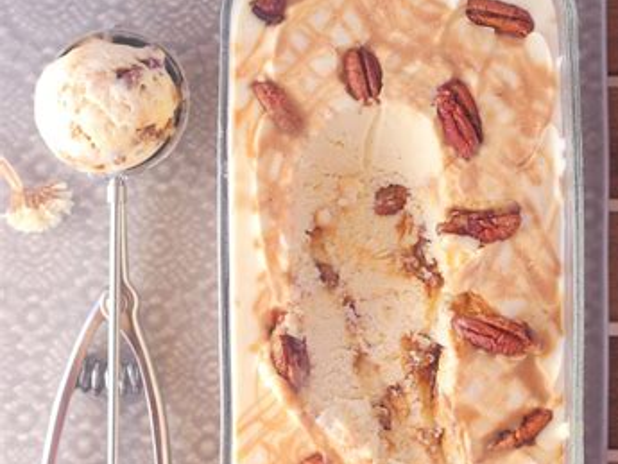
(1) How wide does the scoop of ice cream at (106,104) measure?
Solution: Side to side, the width of the scoop of ice cream at (106,104) is about 5.0 centimeters.
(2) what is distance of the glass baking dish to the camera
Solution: The glass baking dish has a depth from the camera of 62.7 centimeters.
